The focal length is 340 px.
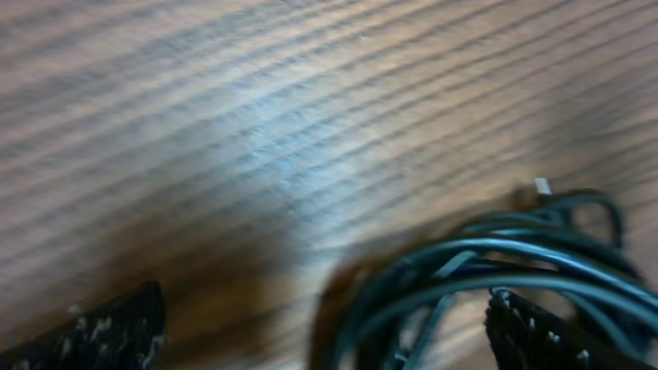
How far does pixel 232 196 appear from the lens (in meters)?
0.107

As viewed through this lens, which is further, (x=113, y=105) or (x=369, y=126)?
(x=369, y=126)

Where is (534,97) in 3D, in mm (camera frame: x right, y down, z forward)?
(88, -38, 143)

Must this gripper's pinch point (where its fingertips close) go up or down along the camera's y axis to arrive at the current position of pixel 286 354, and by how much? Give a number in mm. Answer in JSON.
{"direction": "down", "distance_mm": 20}

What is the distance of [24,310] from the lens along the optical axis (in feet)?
0.296

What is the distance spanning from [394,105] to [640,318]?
0.104 metres

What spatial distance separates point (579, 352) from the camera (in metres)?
0.062

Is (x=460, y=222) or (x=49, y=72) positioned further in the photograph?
(x=460, y=222)

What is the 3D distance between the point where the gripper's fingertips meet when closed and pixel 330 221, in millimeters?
29

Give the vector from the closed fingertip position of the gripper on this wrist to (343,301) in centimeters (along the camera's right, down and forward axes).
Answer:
(0.6, 0.6, 1.8)

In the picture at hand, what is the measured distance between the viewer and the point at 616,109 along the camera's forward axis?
15.5 cm

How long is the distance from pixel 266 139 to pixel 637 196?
0.560 feet

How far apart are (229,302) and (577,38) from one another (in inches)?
7.34

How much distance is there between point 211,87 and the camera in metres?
0.109

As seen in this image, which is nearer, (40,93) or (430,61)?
(40,93)

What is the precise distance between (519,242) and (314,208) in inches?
2.75

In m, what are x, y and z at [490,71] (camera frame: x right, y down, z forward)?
(0.067, -0.048, 0.138)

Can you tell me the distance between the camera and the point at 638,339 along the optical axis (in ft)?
0.372

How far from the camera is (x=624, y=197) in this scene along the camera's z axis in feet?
0.497

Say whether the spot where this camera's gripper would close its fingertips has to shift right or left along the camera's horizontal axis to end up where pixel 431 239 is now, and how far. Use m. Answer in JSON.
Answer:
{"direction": "right", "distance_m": 0.039}

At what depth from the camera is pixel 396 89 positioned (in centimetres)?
12.6

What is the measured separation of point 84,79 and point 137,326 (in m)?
0.074

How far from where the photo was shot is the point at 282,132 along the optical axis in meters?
0.113

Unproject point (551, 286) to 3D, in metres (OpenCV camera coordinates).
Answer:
(0.071, 0.032, 0.107)
